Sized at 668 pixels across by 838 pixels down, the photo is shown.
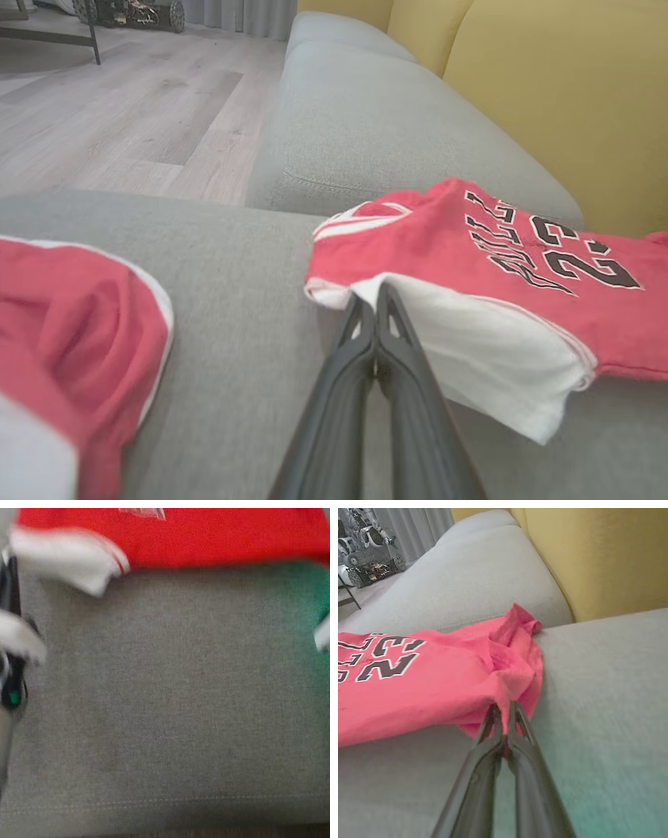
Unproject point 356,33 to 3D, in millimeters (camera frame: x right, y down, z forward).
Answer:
(114, -1060, 1684)

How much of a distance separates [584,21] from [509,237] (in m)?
0.722

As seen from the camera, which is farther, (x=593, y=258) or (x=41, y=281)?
(x=593, y=258)

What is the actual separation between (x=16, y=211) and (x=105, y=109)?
131.8 centimetres

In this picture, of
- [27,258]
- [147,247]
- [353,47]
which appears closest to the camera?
[27,258]

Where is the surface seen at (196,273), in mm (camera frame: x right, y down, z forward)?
(-91, 16, 238)

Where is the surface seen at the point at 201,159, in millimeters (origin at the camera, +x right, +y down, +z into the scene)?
(-432, -297, 1180)

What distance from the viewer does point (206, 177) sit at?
1.086 meters

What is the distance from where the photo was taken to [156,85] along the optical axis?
1.660 meters

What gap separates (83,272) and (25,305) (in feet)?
0.093

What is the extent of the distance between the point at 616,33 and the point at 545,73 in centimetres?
17.9

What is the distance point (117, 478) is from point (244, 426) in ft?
0.164

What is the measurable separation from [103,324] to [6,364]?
1.50 inches

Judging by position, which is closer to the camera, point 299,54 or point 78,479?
point 78,479

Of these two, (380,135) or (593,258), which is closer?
(593,258)

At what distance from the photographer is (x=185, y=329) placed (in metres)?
0.199

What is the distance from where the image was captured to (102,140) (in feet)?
3.805

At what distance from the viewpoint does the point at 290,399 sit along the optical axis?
0.560 ft

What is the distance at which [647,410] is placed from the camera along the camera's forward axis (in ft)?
0.598

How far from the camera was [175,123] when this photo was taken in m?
1.359

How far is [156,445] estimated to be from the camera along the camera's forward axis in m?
0.149

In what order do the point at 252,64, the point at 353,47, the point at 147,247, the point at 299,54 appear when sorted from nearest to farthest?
1. the point at 147,247
2. the point at 299,54
3. the point at 353,47
4. the point at 252,64

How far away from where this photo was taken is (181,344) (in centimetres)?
19.1
